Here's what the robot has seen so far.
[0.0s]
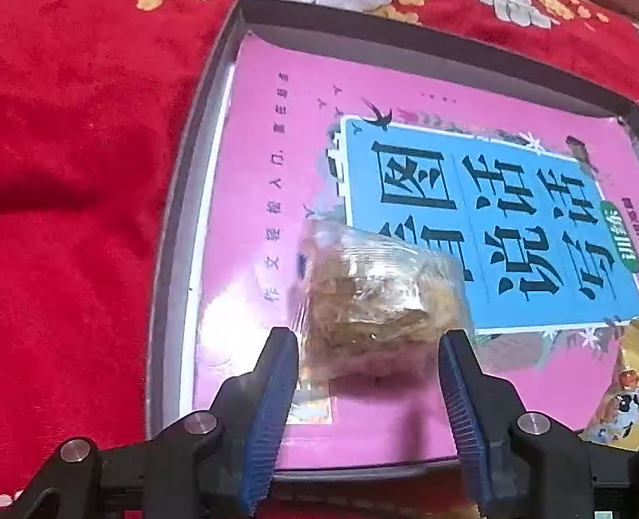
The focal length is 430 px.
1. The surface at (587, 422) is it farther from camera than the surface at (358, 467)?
Yes
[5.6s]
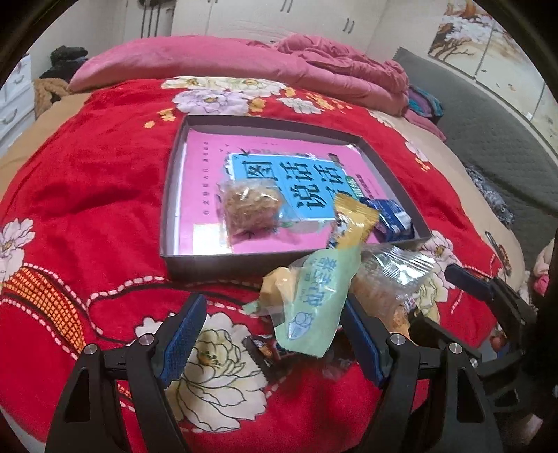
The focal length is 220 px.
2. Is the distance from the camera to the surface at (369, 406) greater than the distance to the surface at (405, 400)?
Yes
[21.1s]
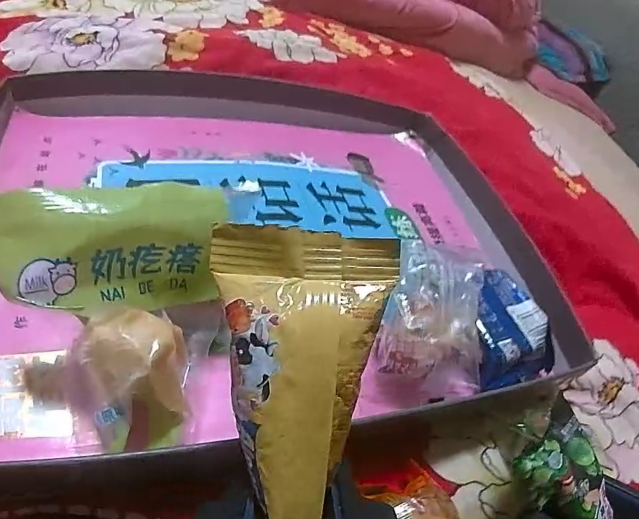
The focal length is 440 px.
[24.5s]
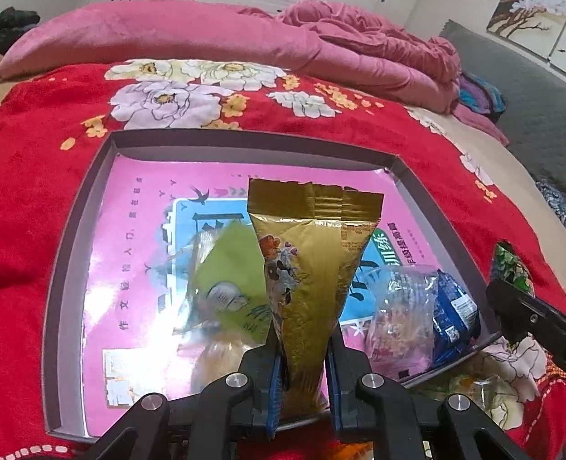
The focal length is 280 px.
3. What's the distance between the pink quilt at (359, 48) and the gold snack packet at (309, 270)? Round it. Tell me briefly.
Straight line: 29 inches.
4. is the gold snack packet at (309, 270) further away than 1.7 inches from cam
Yes
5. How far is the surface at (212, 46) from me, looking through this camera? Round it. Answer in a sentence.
I'd say 18 inches.
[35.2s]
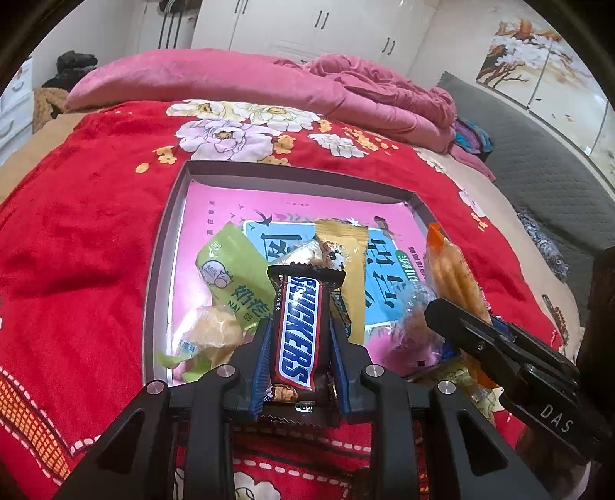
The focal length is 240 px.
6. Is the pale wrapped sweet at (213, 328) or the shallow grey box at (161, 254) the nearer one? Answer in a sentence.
Pretty sure it's the pale wrapped sweet.
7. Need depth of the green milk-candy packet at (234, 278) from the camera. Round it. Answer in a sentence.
I'd estimate 5 inches.
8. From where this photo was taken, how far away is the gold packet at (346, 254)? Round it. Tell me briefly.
6 inches or so.
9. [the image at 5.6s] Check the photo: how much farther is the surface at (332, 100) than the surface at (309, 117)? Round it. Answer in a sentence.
Depth difference is 5 inches.
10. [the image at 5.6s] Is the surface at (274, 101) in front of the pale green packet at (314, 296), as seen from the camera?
No
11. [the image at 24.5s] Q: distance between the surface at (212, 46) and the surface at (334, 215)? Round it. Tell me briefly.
Estimated: 21 inches.
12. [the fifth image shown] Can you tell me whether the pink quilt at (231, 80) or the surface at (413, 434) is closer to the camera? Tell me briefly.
The surface at (413, 434), I think.
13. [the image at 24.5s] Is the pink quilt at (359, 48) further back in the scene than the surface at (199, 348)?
Yes
